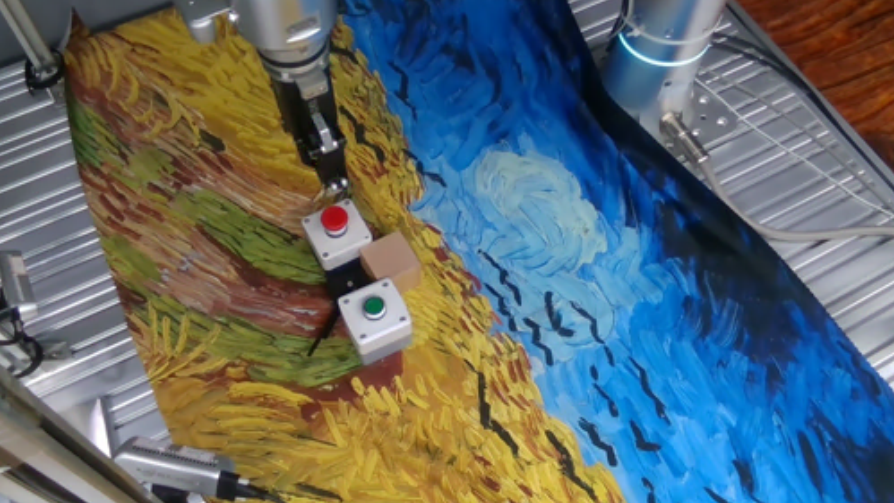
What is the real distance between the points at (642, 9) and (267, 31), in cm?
51.2
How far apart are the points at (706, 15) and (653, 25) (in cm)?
6.4
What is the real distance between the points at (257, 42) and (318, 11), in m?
0.06
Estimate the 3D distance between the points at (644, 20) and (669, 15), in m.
0.04
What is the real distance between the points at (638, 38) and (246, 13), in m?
0.55
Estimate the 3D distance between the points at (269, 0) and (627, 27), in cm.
54.3
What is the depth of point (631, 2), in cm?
104.1
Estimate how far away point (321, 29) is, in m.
0.74
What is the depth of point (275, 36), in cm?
72.6
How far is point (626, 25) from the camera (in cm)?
107.2
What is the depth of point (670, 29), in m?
1.02
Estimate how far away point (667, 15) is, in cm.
100.6
